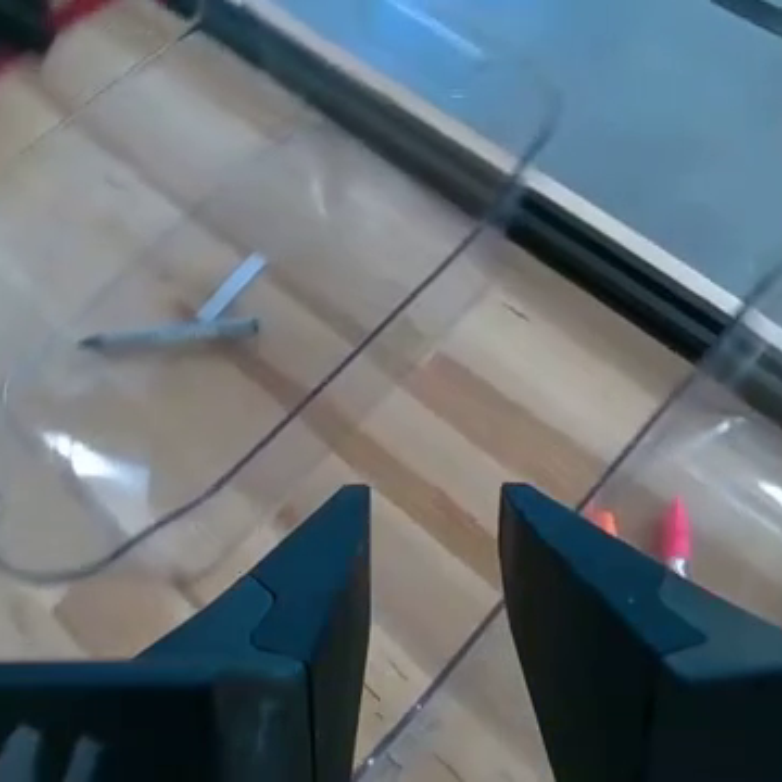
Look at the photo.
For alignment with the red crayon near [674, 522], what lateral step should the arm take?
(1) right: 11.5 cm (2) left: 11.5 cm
1
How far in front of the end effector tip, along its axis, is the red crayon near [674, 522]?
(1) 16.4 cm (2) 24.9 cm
1
